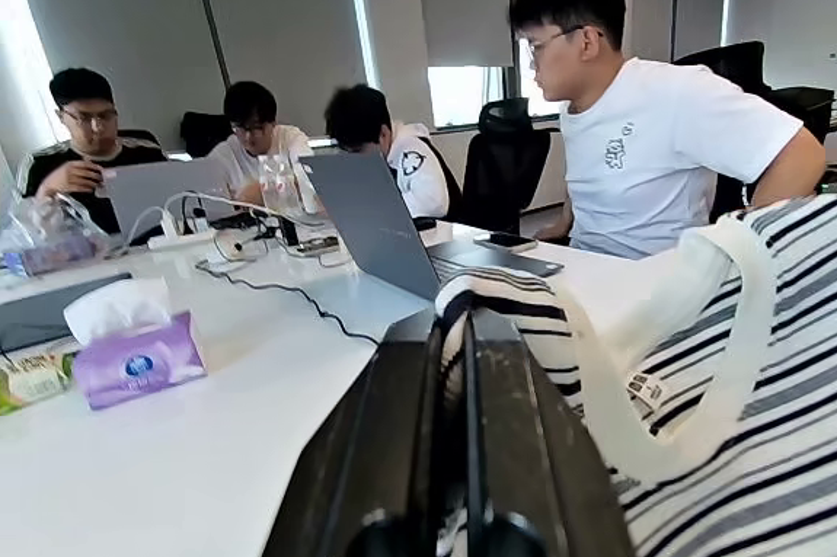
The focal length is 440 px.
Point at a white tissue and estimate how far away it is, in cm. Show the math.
Location: (120, 309)
Opposite edges: (111, 284), (123, 330)
Size in the image = sqrt((123 - 111)^2 + (330 - 284)^2) = 48 px
Physical size ≈ 5.8 cm
Distance = focal length * physical size / size in the image = 440 * 5.8 / 48 = 53.2 cm
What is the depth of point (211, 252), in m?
1.06
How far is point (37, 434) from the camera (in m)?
0.43
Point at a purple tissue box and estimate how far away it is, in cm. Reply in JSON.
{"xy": [137, 361], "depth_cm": 47.9}
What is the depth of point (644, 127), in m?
0.89
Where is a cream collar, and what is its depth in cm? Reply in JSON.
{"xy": [732, 348], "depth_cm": 15.1}
